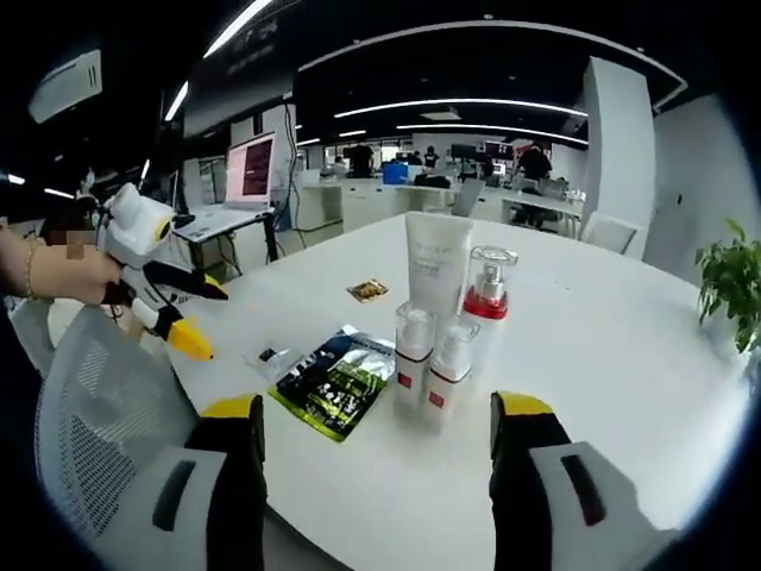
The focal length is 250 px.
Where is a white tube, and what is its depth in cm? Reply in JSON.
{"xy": [436, 237], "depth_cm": 20.3}
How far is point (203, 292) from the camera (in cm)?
25.1
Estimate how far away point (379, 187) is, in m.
2.706
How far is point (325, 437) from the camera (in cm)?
21.4
